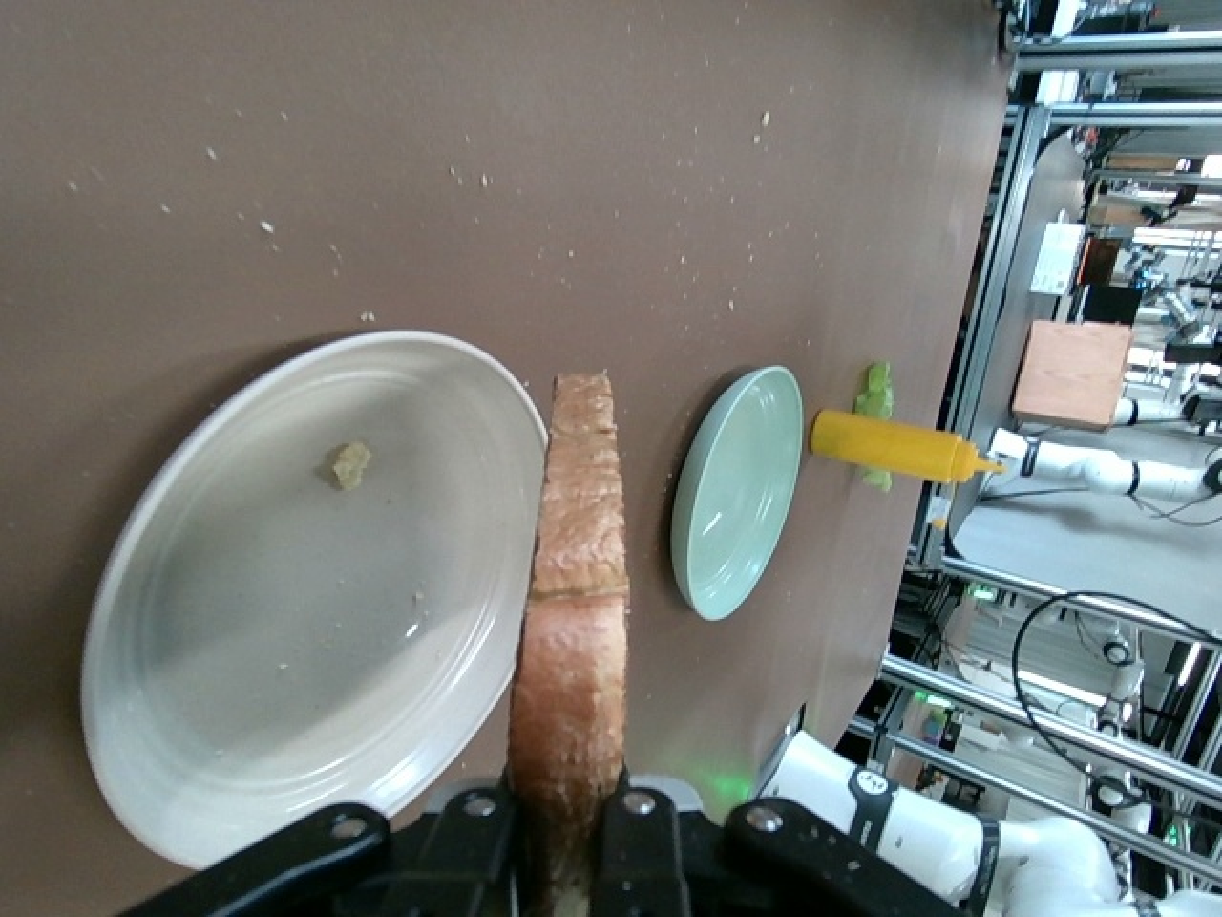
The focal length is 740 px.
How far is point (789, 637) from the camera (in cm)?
87.9
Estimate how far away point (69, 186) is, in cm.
18.3
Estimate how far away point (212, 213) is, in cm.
21.3
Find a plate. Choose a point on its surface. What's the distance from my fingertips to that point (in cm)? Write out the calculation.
Where the fingertips would meet: pixel (570, 746), depth ≈ 16.4 cm
Plate: pixel (739, 469), depth ≈ 59.2 cm
Forward = object depth - fingertip depth = 59.2 - 16.4 = 42.8 cm
Right of the fingertips ≈ 10.8 cm
Down from the fingertips ≈ -6.0 cm
Straight-line distance = √(forward² + right² + down²) = √(42.8² + 10.8² + (-6.0)²) = 44.5 cm
